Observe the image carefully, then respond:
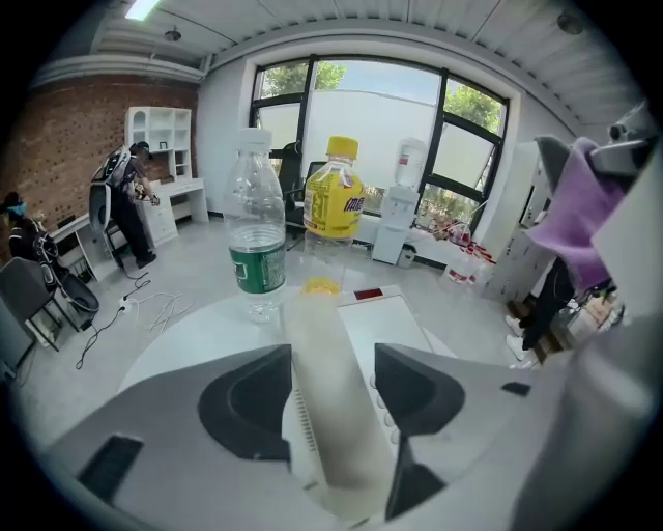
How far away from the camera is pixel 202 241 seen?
5.550 ft

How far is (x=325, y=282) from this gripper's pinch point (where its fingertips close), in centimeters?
9.9

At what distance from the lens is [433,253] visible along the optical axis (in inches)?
73.78

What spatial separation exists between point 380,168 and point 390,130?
52.0 cm

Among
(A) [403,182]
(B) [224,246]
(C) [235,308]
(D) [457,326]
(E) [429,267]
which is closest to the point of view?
(C) [235,308]

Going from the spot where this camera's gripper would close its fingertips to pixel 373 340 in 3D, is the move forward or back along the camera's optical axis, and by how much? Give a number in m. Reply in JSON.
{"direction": "forward", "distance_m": 0.050}

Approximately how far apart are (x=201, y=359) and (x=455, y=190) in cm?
255.7

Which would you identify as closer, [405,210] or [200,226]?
[405,210]

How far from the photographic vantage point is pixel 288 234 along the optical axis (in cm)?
210.4

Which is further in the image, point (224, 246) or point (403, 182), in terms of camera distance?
point (224, 246)

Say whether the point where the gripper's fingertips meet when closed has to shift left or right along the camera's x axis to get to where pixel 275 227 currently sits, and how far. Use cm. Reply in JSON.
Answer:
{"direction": "left", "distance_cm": 6.5}

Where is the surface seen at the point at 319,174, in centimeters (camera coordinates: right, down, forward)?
(-1.4, -9.2, 14.2)

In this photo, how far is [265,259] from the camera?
0.15 meters

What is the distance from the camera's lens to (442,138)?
137.6 centimetres

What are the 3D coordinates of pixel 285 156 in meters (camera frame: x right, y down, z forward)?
(-0.582, -1.352, 1.622)

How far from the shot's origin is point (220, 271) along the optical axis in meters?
1.29

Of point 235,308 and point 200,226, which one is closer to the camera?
point 235,308

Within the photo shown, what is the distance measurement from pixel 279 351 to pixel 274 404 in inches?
1.30

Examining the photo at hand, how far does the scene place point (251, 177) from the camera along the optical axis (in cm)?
11.4

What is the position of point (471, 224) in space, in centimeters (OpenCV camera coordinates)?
(189.7, -58.0, 167.7)

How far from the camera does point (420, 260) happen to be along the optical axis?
6.517 feet

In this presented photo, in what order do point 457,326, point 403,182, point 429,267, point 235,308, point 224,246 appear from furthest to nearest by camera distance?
point 429,267 → point 224,246 → point 403,182 → point 457,326 → point 235,308

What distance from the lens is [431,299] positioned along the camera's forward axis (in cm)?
140.1

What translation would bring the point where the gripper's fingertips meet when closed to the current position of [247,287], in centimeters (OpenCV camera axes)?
(-10.4, -3.0, 5.0)

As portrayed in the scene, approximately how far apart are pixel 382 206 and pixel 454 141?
1.32m

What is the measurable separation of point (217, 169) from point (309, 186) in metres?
3.07

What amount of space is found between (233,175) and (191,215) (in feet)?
11.17
